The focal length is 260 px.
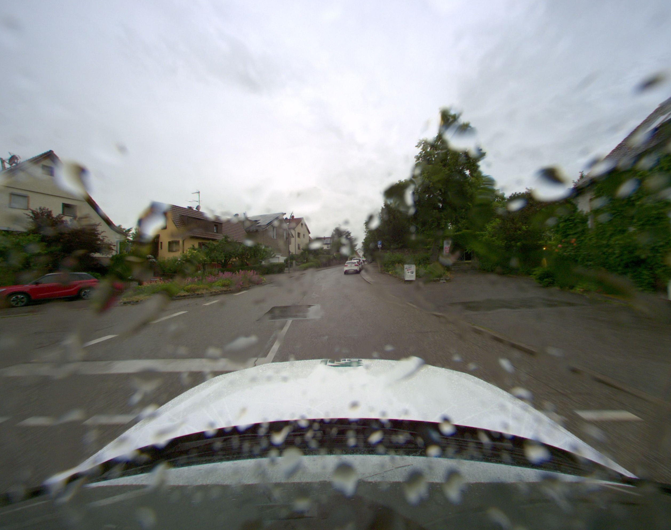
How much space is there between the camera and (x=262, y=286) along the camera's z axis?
1675 centimetres

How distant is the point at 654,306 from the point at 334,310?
8374mm

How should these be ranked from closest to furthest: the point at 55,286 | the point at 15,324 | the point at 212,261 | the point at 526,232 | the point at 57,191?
the point at 15,324
the point at 55,286
the point at 526,232
the point at 57,191
the point at 212,261

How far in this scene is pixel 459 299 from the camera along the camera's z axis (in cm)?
881

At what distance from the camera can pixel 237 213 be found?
46441mm

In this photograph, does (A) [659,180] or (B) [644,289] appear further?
(B) [644,289]

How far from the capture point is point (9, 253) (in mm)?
14416

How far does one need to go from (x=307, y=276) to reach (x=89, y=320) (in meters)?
18.4

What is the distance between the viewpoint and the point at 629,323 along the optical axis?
5228mm

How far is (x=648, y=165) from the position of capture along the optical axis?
705 centimetres

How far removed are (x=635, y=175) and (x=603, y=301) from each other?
376 cm

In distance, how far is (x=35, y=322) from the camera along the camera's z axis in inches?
332

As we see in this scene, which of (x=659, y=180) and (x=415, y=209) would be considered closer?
(x=659, y=180)

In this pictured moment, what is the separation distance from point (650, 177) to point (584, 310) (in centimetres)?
427

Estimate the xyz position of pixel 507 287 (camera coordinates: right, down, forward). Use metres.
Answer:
(7.34, 0.96, 10.97)

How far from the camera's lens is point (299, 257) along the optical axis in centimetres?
5603

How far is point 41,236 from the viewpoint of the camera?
15.1 metres

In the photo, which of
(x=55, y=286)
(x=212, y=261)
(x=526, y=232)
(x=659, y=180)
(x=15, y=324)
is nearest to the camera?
(x=659, y=180)

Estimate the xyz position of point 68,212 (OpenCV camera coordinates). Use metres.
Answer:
(-19.34, -3.75, 18.87)

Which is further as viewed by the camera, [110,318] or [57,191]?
[57,191]

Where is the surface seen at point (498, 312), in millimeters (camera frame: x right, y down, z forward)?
(4124, 1191, 6524)

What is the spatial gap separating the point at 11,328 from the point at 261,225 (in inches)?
1520

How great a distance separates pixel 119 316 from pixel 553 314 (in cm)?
1281
